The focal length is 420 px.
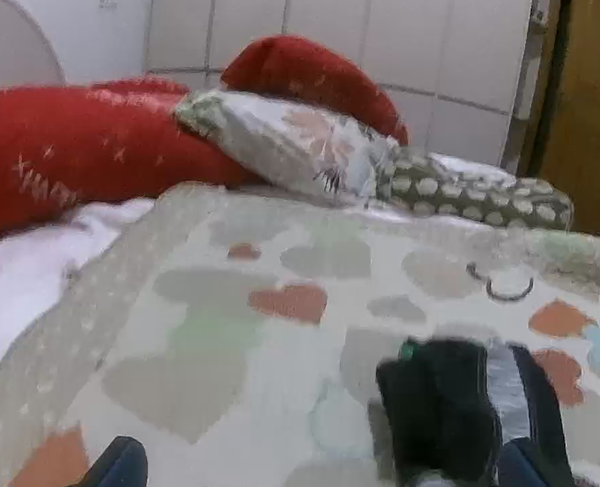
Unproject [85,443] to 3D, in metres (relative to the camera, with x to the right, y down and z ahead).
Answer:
(-0.165, 0.142, 0.256)

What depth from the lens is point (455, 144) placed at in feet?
6.967

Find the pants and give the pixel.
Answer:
[452,415]

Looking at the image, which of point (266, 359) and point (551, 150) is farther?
point (551, 150)

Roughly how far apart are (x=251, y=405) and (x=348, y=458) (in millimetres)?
91

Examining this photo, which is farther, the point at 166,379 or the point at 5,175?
the point at 5,175

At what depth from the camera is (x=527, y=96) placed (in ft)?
7.953

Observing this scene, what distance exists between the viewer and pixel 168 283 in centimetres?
48.1

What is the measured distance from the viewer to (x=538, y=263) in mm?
610

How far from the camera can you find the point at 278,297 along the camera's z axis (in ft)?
1.562

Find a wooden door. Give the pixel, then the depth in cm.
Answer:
[598,100], 220.2 cm

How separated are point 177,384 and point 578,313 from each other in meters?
0.516

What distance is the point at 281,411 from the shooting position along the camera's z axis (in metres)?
0.314

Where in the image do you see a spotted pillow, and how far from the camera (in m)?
(469, 188), 0.795 m

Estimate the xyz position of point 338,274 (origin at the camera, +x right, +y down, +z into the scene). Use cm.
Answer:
(5.0, 4.0, 53.7)

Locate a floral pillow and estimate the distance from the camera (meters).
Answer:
(293, 141), 0.783 meters

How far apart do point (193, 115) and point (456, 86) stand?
67.29 inches

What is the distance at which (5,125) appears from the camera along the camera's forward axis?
0.561 meters

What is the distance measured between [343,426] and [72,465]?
21.3 centimetres

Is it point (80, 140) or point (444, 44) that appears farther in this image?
point (444, 44)

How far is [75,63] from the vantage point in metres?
1.645
